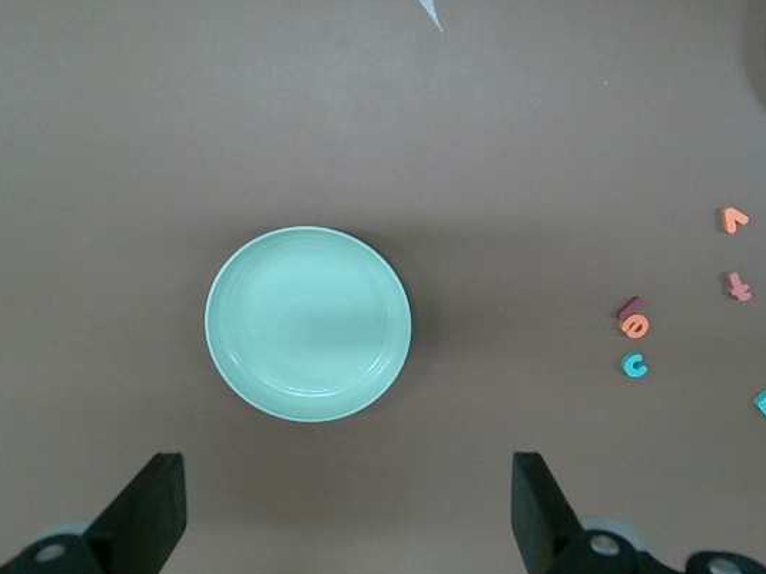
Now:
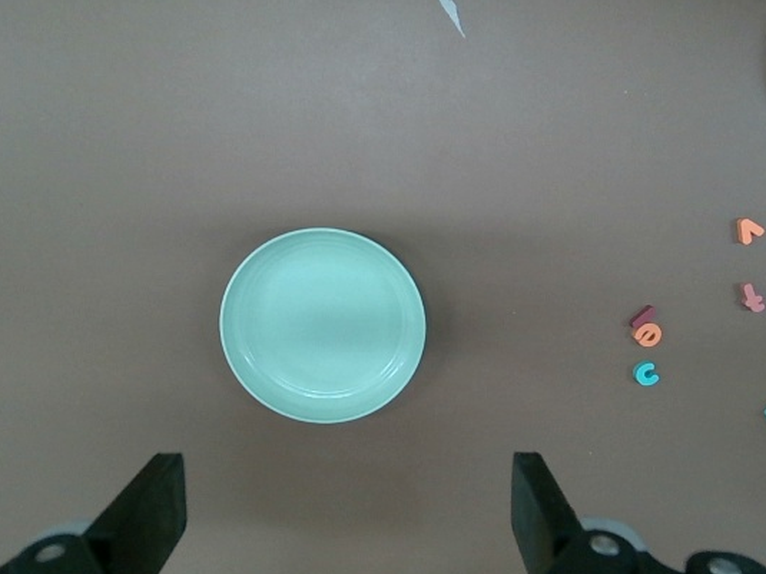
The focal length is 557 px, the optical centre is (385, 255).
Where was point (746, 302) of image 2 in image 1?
[733, 291]
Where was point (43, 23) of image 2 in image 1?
[20, 28]
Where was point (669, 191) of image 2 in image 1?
[652, 181]
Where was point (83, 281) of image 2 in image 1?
[69, 285]
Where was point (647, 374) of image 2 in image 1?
[636, 365]
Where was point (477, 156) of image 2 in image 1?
[458, 151]
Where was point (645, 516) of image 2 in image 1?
[637, 507]
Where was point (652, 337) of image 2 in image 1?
[639, 328]
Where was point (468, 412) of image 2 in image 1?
[457, 408]
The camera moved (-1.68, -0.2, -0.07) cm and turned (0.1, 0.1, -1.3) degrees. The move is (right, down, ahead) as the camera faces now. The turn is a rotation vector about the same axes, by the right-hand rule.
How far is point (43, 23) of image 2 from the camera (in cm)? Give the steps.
Same point in image 1: (20, 28)
Lens distortion: small
Without the rotation = (20, 28) rotated by (-0.1, -0.1, 1.3) degrees = (24, 21)
Parallax in x = 24 - 43 = -19 px
Pixels from centre = 24 - 385 = -361 px
Depth = (focal length × move right - pixels from centre × move ahead) / parallax = (557 × (-1.68) - (-361) × (-0.07)) / (-19) = (-935.76 - 25.27) / (-19) = -961.03 / (-19) = 50.6 cm
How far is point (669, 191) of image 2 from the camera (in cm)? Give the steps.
Same point in image 1: (652, 181)
Lens distortion: small
Without the rotation = (652, 181) rotated by (-0.1, -0.1, 1.3) degrees = (652, 188)
Parallax in x = 652 - 669 = -17 px
Pixels from centre = 652 - 385 = 267 px
Depth = (focal length × move right - pixels from centre × move ahead) / parallax = (557 × (-1.68) - 267 × (-0.07)) / (-17) = (-935.76 - (-18.69)) / (-17) = -917.07 / (-17) = 53.9 cm
